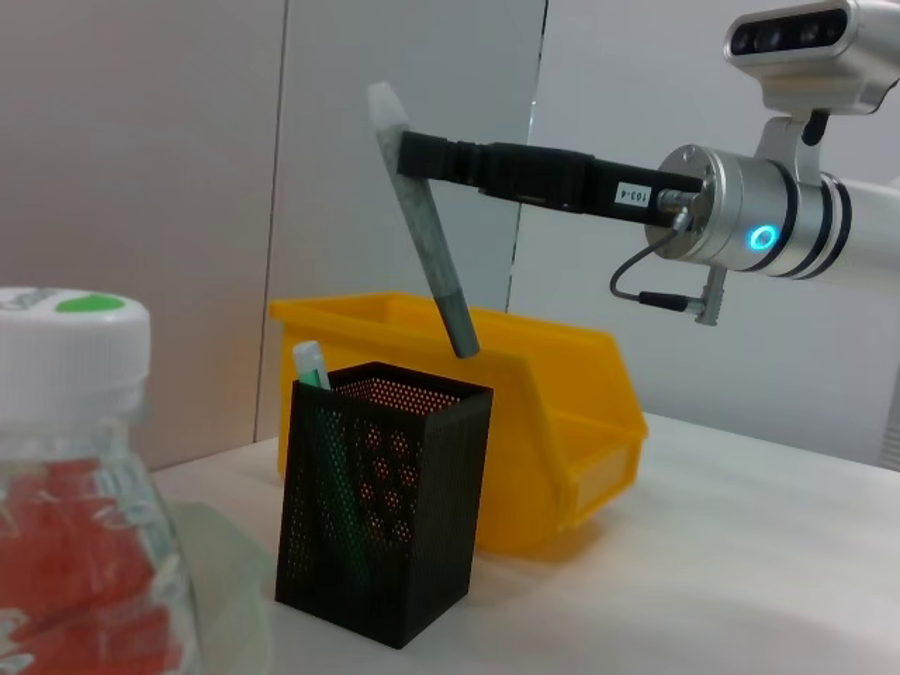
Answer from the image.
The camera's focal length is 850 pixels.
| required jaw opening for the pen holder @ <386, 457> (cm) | 9.6 |
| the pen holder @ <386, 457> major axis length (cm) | 13.5 |
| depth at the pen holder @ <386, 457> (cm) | 37.8 |
